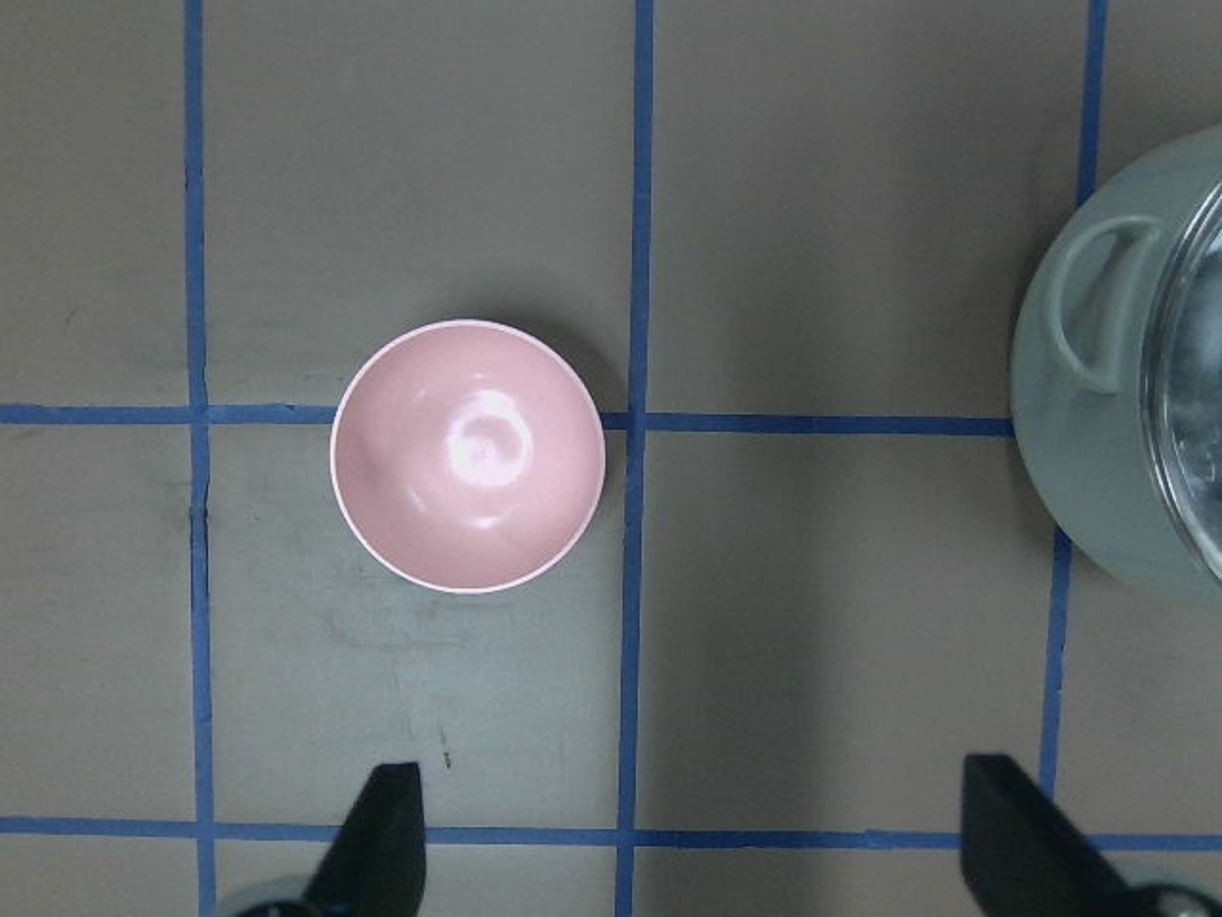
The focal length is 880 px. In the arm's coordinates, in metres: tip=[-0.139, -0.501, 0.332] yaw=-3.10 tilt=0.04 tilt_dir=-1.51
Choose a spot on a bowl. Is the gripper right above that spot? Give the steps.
Bowl: pixel (468, 453)
Going straight down, the gripper lands at: (639, 524)
Gap right in the image ≈ -0.093 m
Gap up in the image ≈ 0.041 m
Image right, in the arm's axes = (cos(yaw), sin(yaw)) = (cos(-3.10), sin(-3.10)) = (-0.999, -0.042)
Image up, in the arm's axes = (-sin(yaw), cos(yaw)) = (0.042, -0.999)
Move = gap right · image right + gap up · image up = -0.093 · (-0.999, -0.042) + 0.041 · (0.042, -0.999) = (0.095, -0.037) m
Goal = tip + move = (-0.139, -0.501) + (0.095, -0.037) = (-0.044, -0.538) m
Length of the move = √(0.095² + (-0.037)²) = 0.102 m
Lined up (within 0.02 m)? 0.102 ≥ 0.02, so no
